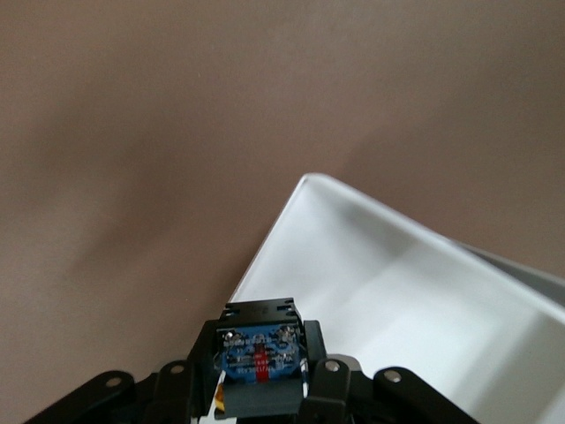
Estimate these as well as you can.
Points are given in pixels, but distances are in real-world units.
The distance of the spot at x=547, y=173 from the spot at x=166, y=330 is about 45.1 centimetres.
Relative to the camera, the spot at x=108, y=302 sits at a depth of 36.3 centimetres.
The distance between the camera and the spot at x=166, y=330 comes out to 37.1 centimetres.
The distance from the spot at x=509, y=36 to the spot at x=401, y=31 is 11.3 centimetres.
